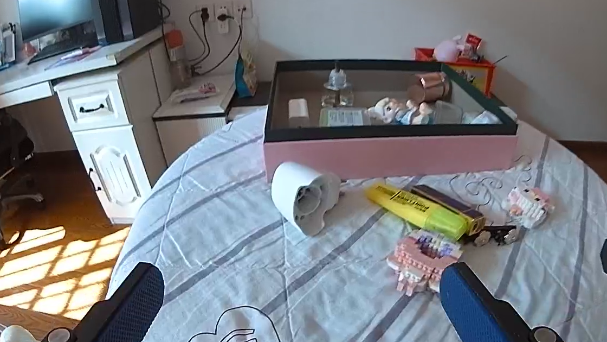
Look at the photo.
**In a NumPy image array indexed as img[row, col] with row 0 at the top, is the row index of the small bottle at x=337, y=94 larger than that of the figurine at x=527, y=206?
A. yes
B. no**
B

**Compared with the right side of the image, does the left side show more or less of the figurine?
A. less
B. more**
A

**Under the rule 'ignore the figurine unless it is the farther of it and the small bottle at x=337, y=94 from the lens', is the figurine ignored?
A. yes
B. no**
A

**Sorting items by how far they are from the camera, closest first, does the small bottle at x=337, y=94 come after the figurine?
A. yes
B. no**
A

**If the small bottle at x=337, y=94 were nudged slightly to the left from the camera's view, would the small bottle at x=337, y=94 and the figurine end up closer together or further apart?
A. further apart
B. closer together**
A

